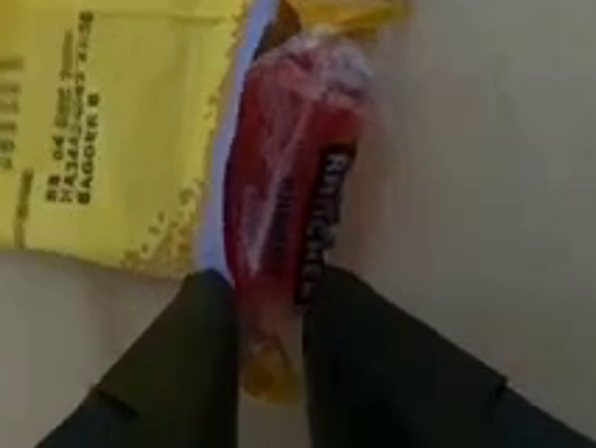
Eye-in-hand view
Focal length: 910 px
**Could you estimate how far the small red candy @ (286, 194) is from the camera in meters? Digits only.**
0.104

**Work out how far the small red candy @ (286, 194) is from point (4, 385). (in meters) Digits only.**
0.051

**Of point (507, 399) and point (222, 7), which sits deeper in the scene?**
point (222, 7)

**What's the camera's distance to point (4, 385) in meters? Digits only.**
0.123

